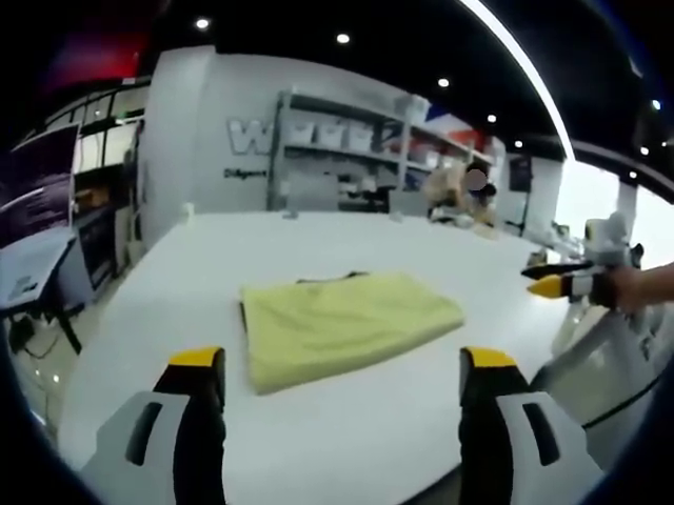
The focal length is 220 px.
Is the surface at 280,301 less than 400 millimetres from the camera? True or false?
true
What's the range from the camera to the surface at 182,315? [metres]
0.196 metres
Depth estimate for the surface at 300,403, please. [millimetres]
150 millimetres
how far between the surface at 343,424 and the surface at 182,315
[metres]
0.199 metres
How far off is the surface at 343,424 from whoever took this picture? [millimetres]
139 millimetres
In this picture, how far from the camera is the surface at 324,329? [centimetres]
21.0 centimetres
